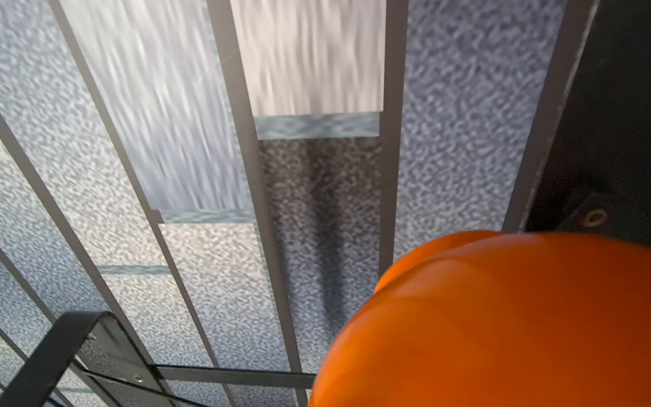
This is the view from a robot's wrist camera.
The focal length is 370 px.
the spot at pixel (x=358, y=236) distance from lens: 278 millimeters
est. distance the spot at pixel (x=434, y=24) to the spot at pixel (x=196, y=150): 161 millimeters
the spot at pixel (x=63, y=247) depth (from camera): 315 millimeters
